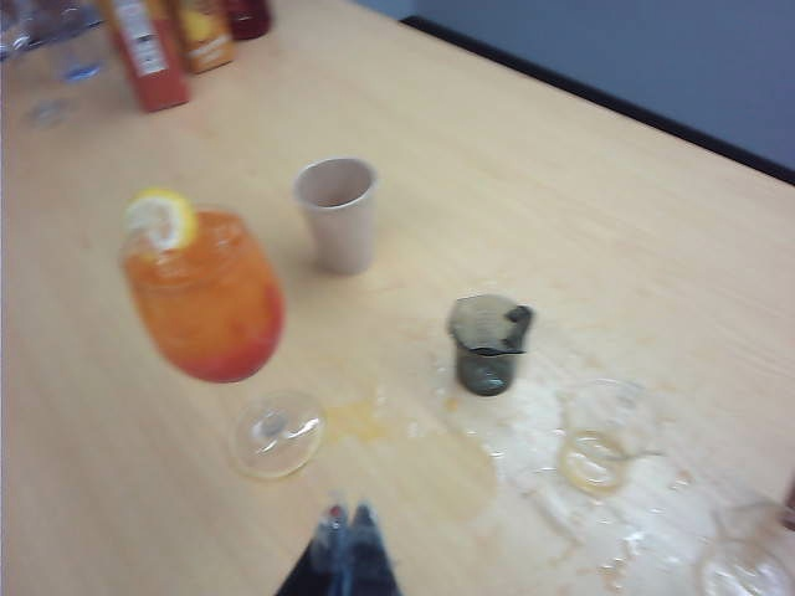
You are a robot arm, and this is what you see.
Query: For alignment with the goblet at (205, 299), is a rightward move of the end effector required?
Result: No.
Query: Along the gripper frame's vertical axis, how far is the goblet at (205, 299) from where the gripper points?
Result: 6.8 centimeters down.
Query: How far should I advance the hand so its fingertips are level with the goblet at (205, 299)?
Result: 17.7 centimeters.
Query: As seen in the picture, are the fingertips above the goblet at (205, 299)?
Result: No.
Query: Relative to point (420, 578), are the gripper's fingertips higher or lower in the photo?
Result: Higher.
